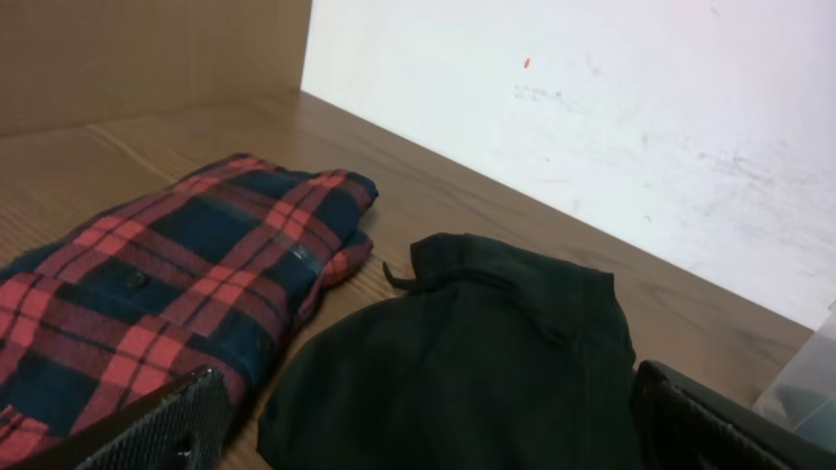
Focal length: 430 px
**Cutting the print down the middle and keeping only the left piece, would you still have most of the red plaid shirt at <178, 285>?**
Yes

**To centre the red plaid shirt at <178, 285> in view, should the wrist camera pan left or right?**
Left

